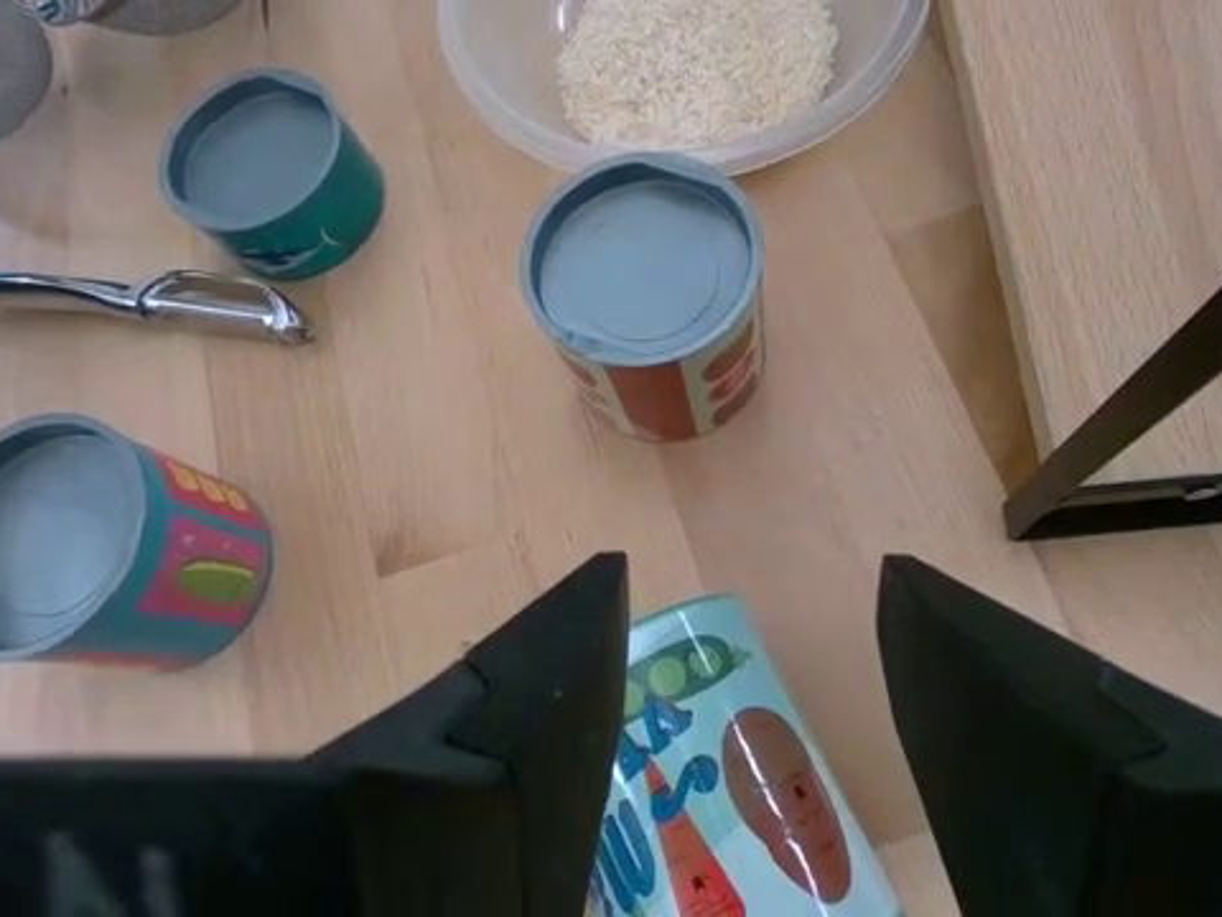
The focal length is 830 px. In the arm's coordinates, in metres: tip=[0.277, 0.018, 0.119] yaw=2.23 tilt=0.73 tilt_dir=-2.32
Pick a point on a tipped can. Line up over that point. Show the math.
Tipped can: pixel (721, 762)
Going straight down, the gripper lands at: (783, 672)
Error right in the image ≈ -0.013 m
Error up in the image ≈ -0.020 m
Image right, in the arm's axes = (cos(yaw), sin(yaw)) = (cos(2.23), sin(2.23)) = (-0.612, 0.790)
Image up, in the arm's axes = (-sin(yaw), cos(yaw)) = (-0.790, -0.612)
Move = error right × image right + error up × image up = -0.013 × (-0.612, 0.790) + (-0.020) × (-0.790, -0.612) = (0.024, 0.002) m
Target = tip + move = (0.277, 0.018) + (0.024, 0.002) = (0.301, 0.020) m
Distance to move = √(0.024² + 0.002²) = 0.024 m
Lined up already (within 0.02 m)? 0.024 ≥ 0.02, so no
